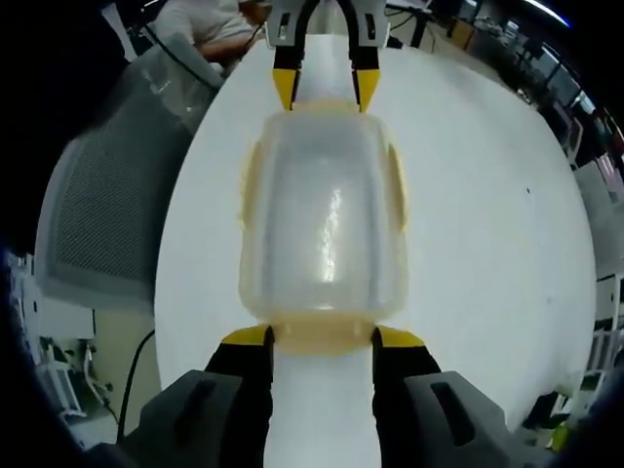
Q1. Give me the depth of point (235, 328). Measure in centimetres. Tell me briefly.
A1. Looking through the camera, point (235, 328) is about 17.7 centimetres away.

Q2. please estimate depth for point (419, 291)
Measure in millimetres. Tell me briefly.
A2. Point (419, 291) lies at roughly 187 millimetres from the camera.

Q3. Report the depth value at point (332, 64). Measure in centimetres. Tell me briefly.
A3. From the viewpoint of this photo, point (332, 64) is 29.8 centimetres away.

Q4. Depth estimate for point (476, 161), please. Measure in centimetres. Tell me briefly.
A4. From the viewpoint of this photo, point (476, 161) is 23.7 centimetres away.

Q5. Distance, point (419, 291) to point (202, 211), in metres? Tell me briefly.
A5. The vector from point (419, 291) to point (202, 211) has a length of 0.253 metres.

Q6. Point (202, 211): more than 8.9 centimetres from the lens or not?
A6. yes

